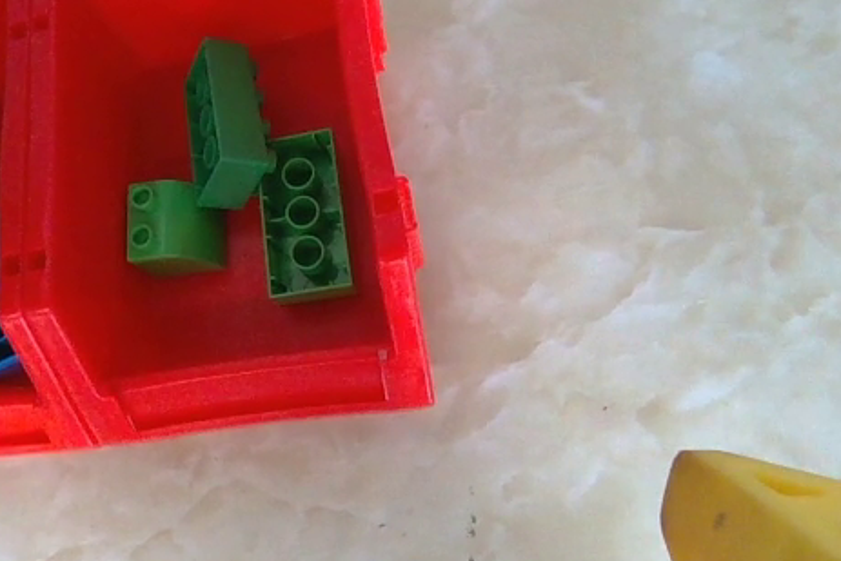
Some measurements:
After rotating the picture half a turn, is the green block at pixel [304, 218] on the right or left of the green lego at pixel [173, 233]?
(1) left (2) right

1

If you kept only the pixel columns with index below width / 2, would the part of the red tray at pixel [33, 73] still be visible?
(1) no (2) yes

2

After mirroring the image left-to-right, would the green block at pixel [304, 218] sit to the left or right of the green lego at pixel [173, 233]?
(1) right (2) left

2

